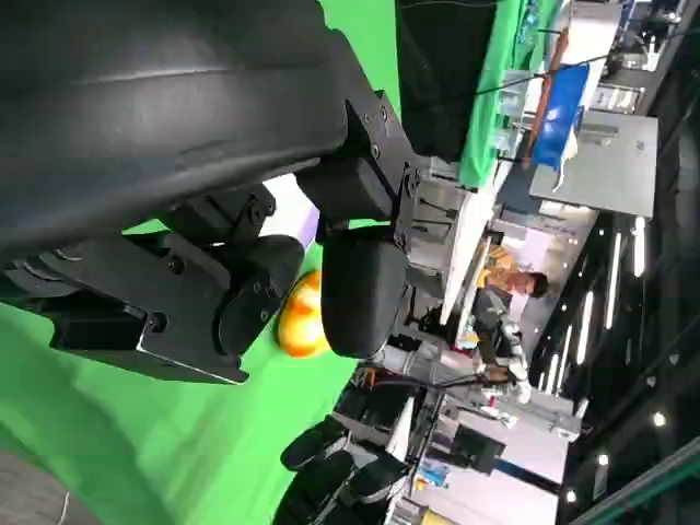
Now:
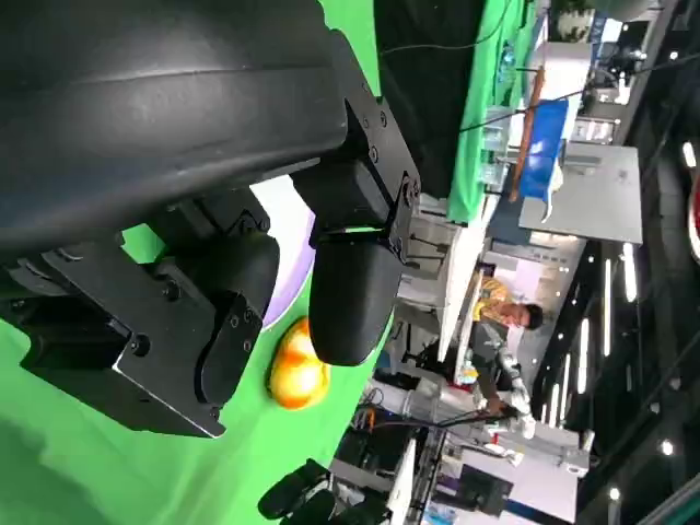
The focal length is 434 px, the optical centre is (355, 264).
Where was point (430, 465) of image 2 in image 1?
[426, 423]
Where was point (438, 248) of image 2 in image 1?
[446, 213]
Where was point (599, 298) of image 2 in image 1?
[606, 271]
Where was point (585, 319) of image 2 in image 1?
[590, 292]
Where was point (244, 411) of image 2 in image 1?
[252, 357]
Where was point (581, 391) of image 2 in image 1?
[580, 361]
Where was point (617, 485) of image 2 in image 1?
[607, 451]
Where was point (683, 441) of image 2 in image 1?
[675, 413]
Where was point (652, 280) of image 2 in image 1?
[661, 256]
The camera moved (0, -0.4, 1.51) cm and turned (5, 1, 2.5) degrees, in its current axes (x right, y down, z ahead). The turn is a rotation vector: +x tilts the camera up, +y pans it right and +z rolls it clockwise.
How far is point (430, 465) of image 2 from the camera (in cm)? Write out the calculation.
In image 1: (426, 423)
Lens distortion: small
Corrected for the turn = (426, 423) rotated by (-5, -1, -2.5) degrees = (429, 464)
Shift in x = 429 - 430 = -1 px, too small to triangulate
Estimated depth ≈ 298.6 cm
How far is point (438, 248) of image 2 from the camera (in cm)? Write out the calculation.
In image 1: (446, 213)
Lens distortion: small
Corrected for the turn = (446, 213) rotated by (-5, -1, -2.5) degrees = (436, 247)
Shift in x = 436 - 438 = -2 px, too small to triangulate
Estimated depth ≈ 337.8 cm
